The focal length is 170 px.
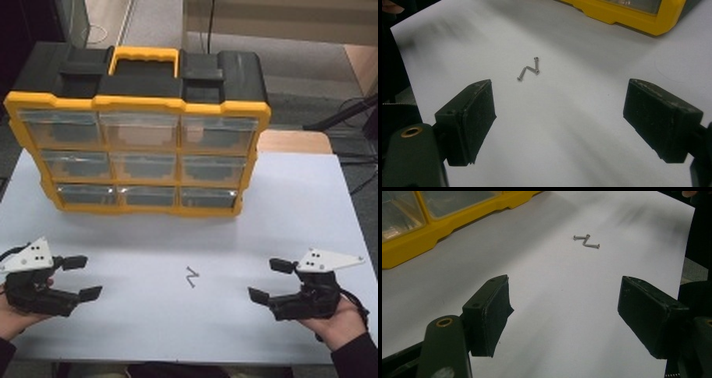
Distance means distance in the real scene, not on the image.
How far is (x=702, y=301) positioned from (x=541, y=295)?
236 millimetres

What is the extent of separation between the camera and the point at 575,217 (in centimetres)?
31.6

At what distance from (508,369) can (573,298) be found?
0.104 m

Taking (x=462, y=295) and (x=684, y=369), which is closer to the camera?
(x=684, y=369)

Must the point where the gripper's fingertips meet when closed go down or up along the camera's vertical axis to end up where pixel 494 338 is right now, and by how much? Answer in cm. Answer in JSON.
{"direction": "down", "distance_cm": 2.4}

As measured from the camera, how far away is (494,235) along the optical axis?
0.243 metres

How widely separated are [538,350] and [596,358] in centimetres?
5.8

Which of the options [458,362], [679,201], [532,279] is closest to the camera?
[458,362]

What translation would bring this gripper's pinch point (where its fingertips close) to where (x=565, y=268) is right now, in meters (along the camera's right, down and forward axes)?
(0.015, -0.024, 0.120)

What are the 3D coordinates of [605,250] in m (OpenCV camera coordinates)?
(0.095, -0.055, 0.273)

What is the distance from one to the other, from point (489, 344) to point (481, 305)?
0.018 m

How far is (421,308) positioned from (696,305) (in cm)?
34.7

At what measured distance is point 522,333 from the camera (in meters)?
0.167

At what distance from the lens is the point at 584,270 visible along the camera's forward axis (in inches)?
9.30

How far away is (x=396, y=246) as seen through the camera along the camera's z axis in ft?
0.564

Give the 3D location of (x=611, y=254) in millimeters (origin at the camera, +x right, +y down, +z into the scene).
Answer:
(103, -48, 270)

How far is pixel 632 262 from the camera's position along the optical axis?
0.269 meters

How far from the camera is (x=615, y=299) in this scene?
21.5cm

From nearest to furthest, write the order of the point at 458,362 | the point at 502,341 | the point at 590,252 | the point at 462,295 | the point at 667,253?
the point at 458,362 < the point at 502,341 < the point at 462,295 < the point at 590,252 < the point at 667,253

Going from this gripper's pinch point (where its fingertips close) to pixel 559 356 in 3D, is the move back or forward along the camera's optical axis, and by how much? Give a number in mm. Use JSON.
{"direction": "forward", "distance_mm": 48}

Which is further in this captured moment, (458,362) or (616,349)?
(616,349)

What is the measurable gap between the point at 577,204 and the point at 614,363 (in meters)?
0.304

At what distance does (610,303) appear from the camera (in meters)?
0.210

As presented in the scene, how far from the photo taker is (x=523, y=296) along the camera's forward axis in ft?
0.631

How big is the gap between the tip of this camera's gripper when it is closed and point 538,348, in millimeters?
79

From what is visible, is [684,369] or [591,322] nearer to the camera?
[684,369]

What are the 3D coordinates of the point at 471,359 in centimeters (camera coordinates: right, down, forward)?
(-6.5, 6.4, 14.4)
